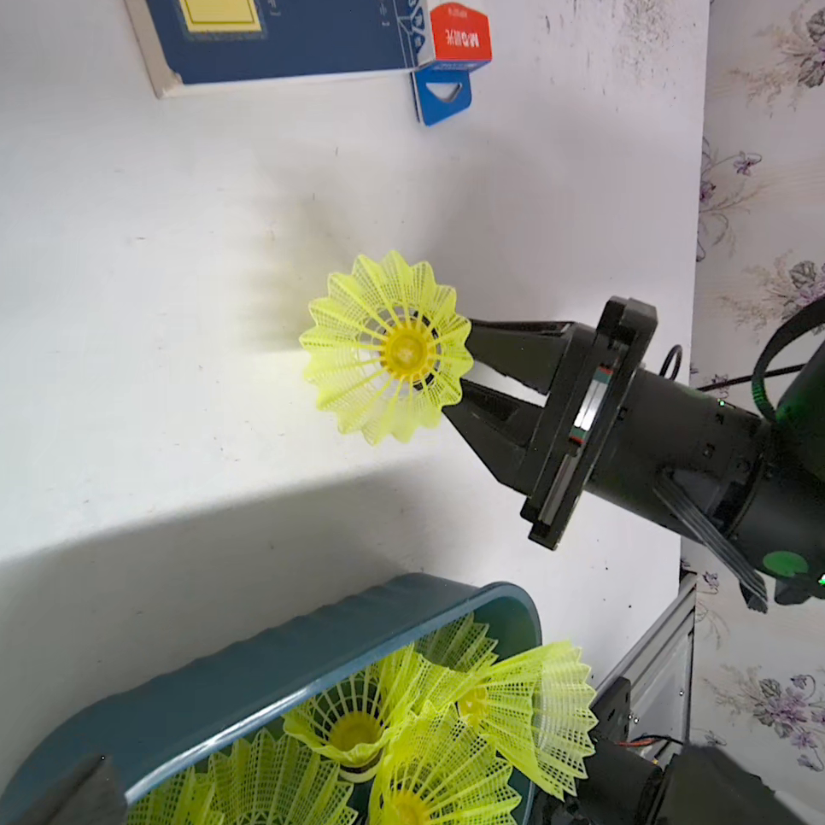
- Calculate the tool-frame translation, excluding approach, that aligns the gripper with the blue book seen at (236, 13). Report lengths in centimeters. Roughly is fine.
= left 6, up 12
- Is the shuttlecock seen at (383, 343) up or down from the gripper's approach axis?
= up
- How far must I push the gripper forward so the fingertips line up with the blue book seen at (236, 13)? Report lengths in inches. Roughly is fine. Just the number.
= 7
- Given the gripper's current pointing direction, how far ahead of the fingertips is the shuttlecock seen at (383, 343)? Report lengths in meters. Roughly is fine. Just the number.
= 0.15
